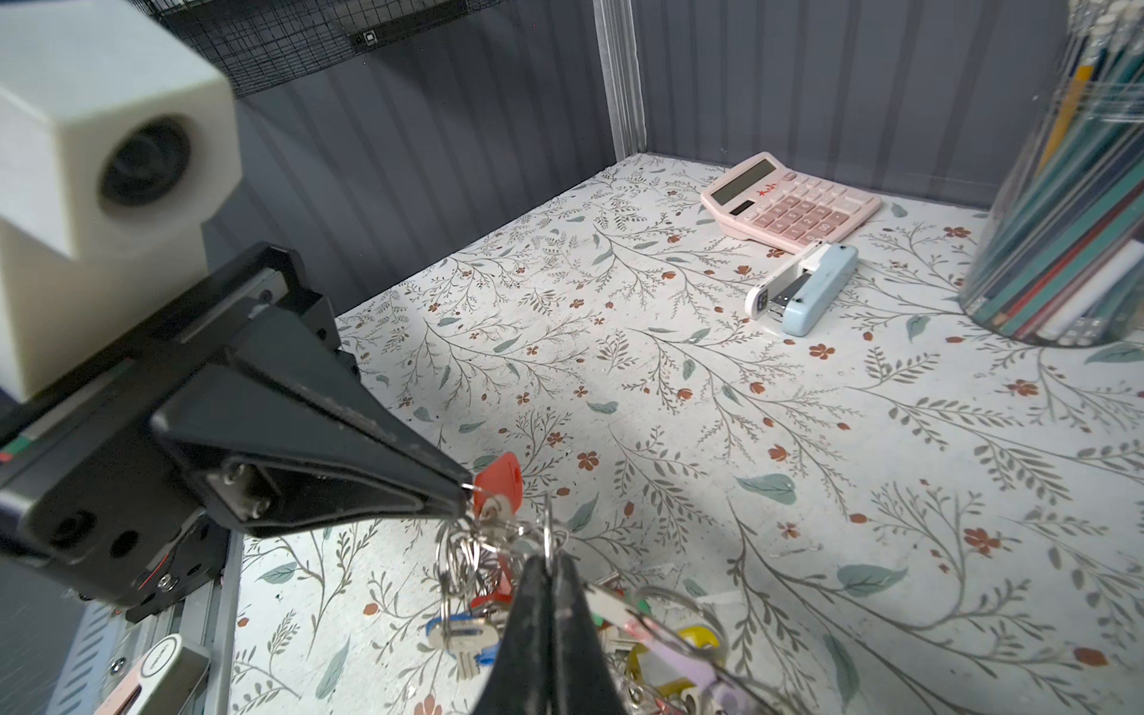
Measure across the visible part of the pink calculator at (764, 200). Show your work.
Real span ~ 14.9 cm
Endpoints: (716, 181), (848, 233)
Span in pixels = sqrt((848 - 716)**2 + (233 - 181)**2) = 142 px
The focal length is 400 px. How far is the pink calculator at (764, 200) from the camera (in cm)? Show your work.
Distance = focal length * real span / span in pixels = 400 * 14.9 / 142 = 42.0 cm
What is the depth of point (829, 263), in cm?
34.2
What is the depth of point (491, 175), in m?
0.705
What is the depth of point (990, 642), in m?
0.179
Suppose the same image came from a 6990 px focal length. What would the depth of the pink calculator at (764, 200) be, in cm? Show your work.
Distance = focal length * real span / span in pixels = 6990 * 14.9 / 142 = 733.5 cm
